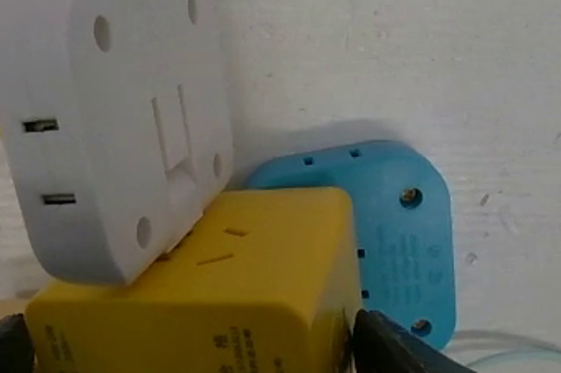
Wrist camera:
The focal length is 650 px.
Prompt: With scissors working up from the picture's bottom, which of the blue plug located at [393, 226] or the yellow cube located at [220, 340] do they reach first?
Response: the yellow cube

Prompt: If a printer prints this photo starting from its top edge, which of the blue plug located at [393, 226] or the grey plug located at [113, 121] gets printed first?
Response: the grey plug

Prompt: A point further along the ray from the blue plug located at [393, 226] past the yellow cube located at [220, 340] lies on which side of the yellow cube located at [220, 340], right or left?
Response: left

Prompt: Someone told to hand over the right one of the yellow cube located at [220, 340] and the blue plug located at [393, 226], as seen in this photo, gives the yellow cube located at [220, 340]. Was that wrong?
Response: yes

